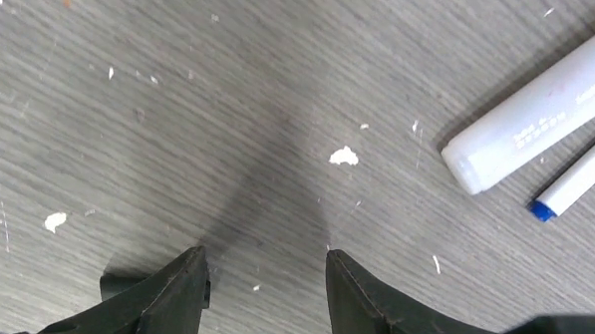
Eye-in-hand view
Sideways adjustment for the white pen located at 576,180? Right by 11.9 centimetres
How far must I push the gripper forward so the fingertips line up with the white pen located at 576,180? 2.1 centimetres
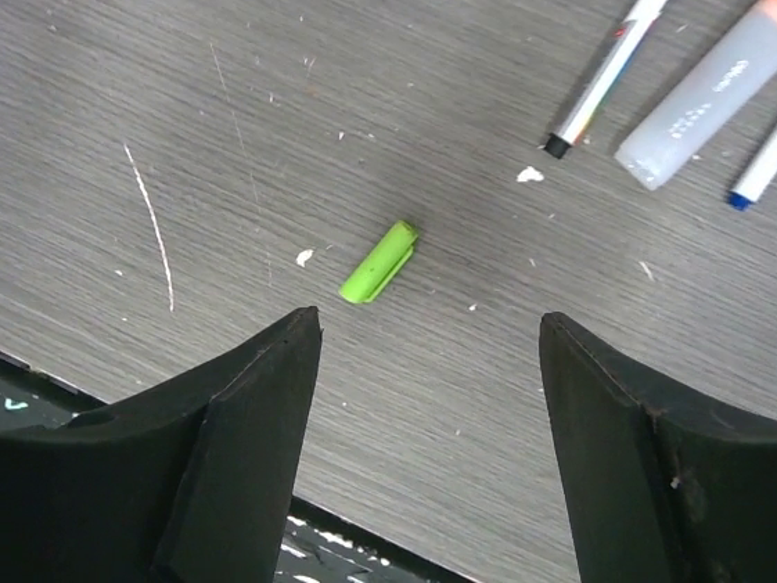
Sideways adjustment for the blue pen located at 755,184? Right by 12.9 centimetres
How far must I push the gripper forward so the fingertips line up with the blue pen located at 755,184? 7.7 centimetres
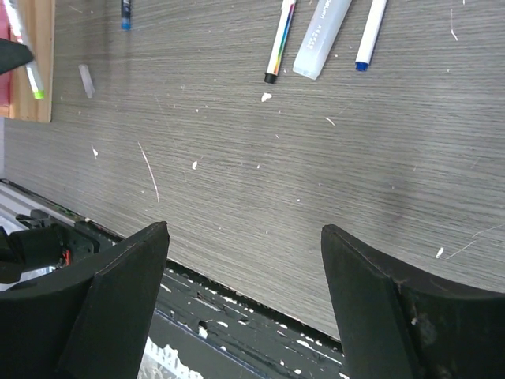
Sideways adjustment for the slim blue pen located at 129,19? Left by 14.1 centimetres
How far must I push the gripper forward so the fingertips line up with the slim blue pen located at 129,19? 31.4 centimetres
